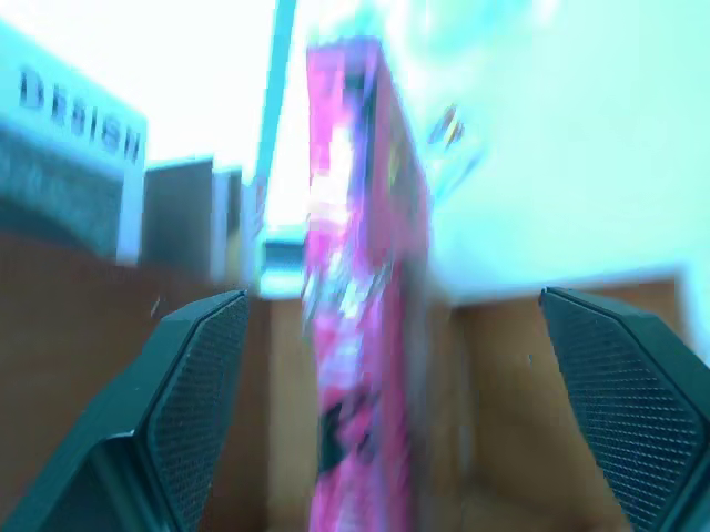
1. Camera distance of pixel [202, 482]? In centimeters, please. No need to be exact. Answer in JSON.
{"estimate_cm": 7}
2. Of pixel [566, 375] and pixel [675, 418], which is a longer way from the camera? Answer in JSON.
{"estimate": "pixel [566, 375]"}
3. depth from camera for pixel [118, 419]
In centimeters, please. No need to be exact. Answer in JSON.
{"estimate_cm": 6}
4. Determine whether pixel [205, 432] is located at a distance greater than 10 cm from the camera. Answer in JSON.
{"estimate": false}
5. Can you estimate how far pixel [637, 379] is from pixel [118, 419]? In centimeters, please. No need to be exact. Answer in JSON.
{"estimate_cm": 8}
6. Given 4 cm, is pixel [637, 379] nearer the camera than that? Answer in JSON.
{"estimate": false}
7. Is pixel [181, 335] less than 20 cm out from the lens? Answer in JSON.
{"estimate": true}
